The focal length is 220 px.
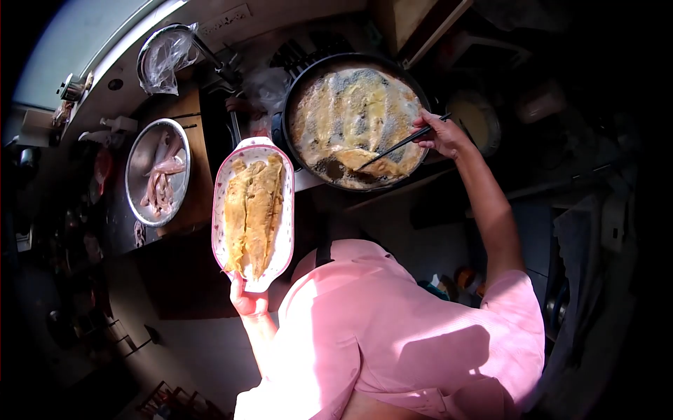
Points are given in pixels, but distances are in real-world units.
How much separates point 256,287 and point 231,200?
0.18 meters

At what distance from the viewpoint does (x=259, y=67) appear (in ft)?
1.97

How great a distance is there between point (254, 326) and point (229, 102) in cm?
70.0

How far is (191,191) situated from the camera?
65.9 cm

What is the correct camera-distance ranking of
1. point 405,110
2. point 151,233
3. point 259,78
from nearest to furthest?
1. point 405,110
2. point 259,78
3. point 151,233

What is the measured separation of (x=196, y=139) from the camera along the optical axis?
633 millimetres

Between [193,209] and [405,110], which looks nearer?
[405,110]

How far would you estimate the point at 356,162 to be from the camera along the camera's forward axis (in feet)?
1.57

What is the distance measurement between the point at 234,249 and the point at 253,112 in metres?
0.54

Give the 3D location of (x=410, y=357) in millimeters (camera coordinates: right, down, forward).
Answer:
(90, 153, 169)

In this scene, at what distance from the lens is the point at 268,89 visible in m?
0.61

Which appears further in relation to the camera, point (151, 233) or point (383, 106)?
point (151, 233)

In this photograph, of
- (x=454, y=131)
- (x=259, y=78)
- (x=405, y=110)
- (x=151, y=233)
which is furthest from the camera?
(x=151, y=233)

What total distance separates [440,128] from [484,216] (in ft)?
0.63

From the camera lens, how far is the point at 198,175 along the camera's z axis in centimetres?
65.7

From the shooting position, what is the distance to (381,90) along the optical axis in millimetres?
507

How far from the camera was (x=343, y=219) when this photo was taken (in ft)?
3.75

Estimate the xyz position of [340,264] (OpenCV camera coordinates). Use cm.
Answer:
(3.2, 9.8, 36.9)

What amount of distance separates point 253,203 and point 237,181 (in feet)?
0.22

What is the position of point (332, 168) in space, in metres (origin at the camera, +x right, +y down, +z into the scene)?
(0.023, -0.101, 0.533)

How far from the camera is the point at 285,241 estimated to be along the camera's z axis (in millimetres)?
402

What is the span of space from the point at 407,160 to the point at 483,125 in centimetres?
36.7
